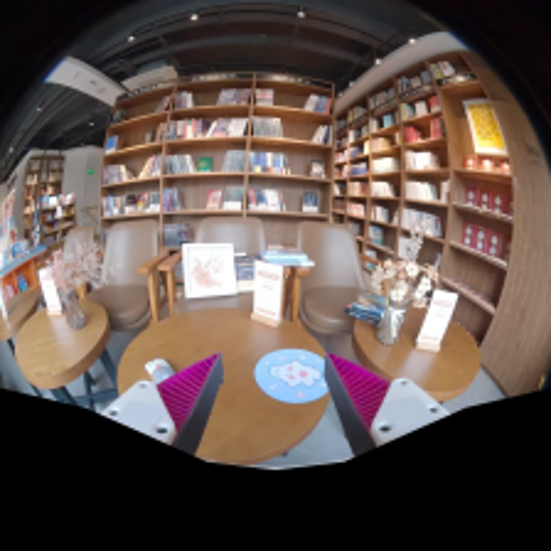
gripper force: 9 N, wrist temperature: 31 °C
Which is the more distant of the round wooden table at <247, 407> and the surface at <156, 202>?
the surface at <156, 202>
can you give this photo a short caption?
A gripper reaches over a round table in a cozy bookshop lined with full shelves.
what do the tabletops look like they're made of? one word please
wood
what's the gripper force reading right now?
9 N
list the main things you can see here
bookshelves, books, chairs, round tables, dried flowers, framed picture, signs, blue round mat, gripper fingers
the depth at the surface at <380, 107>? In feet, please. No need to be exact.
7 feet
